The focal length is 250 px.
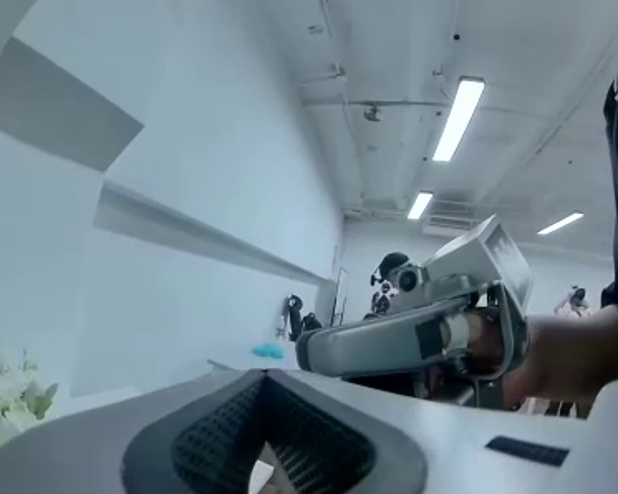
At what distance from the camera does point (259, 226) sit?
1642mm

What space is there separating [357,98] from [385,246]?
119.12 inches

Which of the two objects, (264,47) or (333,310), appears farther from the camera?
(333,310)

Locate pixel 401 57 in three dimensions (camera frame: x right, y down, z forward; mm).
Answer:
(809, -1527, 1753)

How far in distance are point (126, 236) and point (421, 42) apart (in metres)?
2.355

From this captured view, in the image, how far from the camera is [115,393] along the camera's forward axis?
614mm

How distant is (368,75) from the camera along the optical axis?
1.978m

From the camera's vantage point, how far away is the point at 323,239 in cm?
347.2

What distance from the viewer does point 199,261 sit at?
1277 mm

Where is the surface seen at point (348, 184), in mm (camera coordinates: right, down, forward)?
(635, -971, 3912)

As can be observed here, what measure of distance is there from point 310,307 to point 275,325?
4.425ft

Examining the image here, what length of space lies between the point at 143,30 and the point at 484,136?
3.332m

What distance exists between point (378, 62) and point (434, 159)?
47.72 inches

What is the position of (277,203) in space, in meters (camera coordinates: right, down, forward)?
(-0.240, -0.343, 1.917)

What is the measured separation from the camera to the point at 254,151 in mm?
1508

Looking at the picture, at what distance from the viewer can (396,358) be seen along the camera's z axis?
5.06 inches

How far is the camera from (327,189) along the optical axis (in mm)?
3436

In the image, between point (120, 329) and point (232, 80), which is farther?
point (232, 80)

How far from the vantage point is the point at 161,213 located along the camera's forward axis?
0.969 m

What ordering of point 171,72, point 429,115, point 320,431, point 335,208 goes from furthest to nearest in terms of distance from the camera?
point 335,208 > point 429,115 > point 171,72 > point 320,431

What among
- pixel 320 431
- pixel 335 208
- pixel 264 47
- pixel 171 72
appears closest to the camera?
pixel 320 431

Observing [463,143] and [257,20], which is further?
[463,143]

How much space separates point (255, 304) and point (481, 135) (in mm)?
3055
